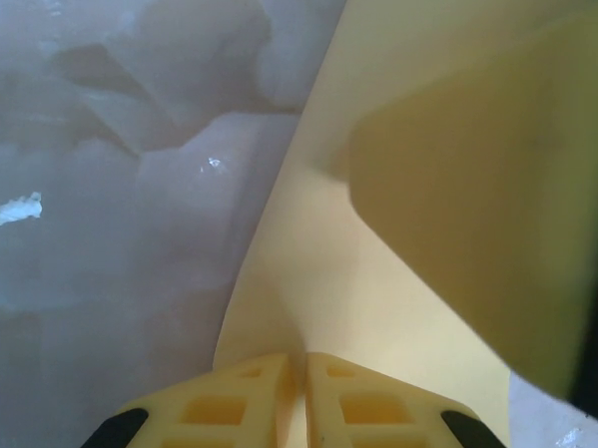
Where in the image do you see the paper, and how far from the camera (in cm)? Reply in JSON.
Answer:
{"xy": [376, 283], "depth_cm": 9.9}

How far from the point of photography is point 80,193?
0.224 feet

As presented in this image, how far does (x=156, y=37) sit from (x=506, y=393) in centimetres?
13.9

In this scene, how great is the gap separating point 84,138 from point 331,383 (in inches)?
2.48

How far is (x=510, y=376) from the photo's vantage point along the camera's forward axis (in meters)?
0.126

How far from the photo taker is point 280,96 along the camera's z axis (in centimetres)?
8.0

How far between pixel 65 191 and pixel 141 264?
19mm

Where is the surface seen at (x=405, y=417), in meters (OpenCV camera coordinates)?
(0.018, 0.033, 0.066)

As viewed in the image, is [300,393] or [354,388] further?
[300,393]

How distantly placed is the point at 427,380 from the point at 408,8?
0.319 ft

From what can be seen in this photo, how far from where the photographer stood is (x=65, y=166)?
67 mm

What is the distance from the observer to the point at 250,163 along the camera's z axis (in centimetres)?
8.0

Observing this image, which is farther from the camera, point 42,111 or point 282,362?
point 282,362

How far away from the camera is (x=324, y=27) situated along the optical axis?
8.2cm

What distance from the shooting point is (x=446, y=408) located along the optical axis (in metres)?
0.066

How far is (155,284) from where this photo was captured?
7.6cm

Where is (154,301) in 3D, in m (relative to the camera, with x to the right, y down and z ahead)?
(-0.028, 0.015, 0.076)
